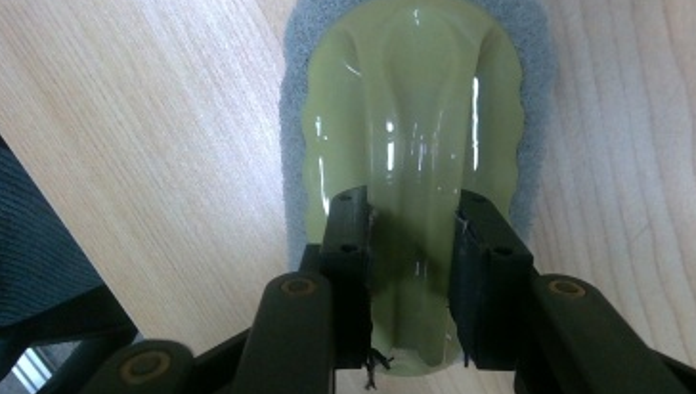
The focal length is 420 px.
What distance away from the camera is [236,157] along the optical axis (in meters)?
0.161

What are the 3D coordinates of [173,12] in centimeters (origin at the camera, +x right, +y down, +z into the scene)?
(-6.0, -6.4, 14.7)

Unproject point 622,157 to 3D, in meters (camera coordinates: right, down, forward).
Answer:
(0.102, -0.015, 0.149)

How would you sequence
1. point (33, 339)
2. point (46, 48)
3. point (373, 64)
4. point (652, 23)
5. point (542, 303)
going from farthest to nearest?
point (33, 339), point (46, 48), point (652, 23), point (373, 64), point (542, 303)

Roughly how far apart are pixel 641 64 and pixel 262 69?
0.132 metres

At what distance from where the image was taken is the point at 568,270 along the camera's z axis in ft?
0.540

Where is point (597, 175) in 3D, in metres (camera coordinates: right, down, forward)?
(0.094, -0.008, 0.151)

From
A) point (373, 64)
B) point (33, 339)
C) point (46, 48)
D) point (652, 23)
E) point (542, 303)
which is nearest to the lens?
point (542, 303)

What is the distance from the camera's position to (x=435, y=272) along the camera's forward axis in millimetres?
95

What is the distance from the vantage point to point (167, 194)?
0.169 meters

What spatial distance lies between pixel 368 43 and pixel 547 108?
0.086 meters

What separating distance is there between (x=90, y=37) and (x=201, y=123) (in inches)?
1.87

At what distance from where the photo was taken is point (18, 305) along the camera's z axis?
241 mm

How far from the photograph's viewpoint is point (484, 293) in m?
0.076

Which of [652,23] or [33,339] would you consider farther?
[33,339]

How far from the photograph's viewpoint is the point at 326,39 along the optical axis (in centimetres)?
9.7

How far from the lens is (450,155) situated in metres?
0.090

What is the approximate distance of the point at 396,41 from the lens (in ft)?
0.296

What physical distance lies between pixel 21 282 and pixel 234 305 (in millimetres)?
142

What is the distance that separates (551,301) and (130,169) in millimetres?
157

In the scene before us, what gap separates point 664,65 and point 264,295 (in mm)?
153

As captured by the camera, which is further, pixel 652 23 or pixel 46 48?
pixel 46 48

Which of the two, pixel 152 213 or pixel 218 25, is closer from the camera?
pixel 218 25
